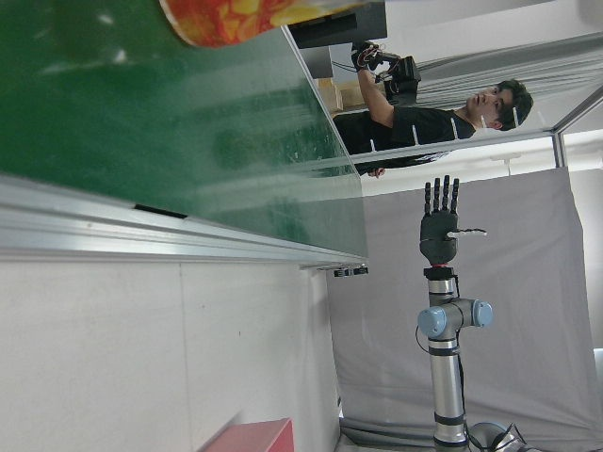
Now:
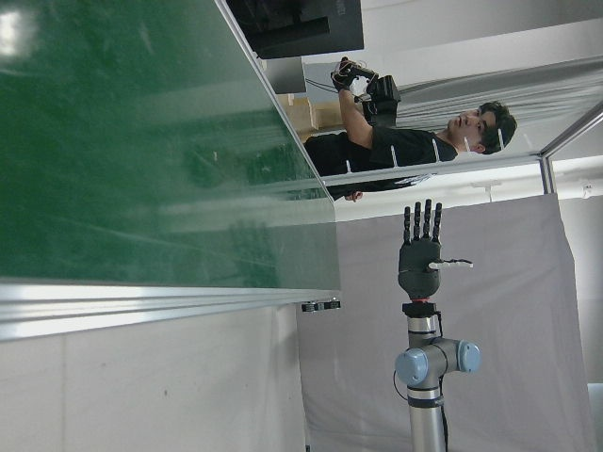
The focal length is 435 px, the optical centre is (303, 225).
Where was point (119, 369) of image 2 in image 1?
[212, 311]
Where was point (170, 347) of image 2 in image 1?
[240, 299]
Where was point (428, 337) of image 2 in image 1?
[446, 297]
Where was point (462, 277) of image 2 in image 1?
[477, 245]
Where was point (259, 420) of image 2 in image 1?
[301, 367]
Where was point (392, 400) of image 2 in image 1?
[414, 356]
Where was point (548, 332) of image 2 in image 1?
[556, 294]
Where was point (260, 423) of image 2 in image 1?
[302, 370]
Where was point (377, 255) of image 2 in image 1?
[400, 227]
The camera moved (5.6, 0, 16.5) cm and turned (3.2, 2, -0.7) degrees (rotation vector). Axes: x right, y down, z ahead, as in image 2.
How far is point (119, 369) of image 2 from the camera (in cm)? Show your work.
In image 1: (212, 311)
Lens distortion: small
With the camera's turn undone = (212, 311) rotated by (-3.2, -2, 0.7) degrees = (194, 336)
Parallax in x = 194 - 119 = 75 px
Pixels from centre = 194 - 303 = -109 px
Depth = (focal length × move right - pixels from centre × move ahead) / parallax = (435 × 5.6 - (-109) × 16.5) / 75 = (2436 - (-1798.5)) / 75 = 4234.5 / 75 = 56.5 cm
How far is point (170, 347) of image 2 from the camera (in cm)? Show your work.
In image 1: (240, 299)
Lens distortion: small
With the camera's turn undone = (240, 299) rotated by (-3.2, -2, 0.7) degrees = (223, 324)
Parallax in x = 223 - 170 = 53 px
Pixels from centre = 223 - 303 = -80 px
Depth = (focal length × move right - pixels from centre × move ahead) / parallax = (435 × 5.6 - (-80) × 16.5) / 53 = (2436 - (-1320)) / 53 = 3756 / 53 = 70.9 cm
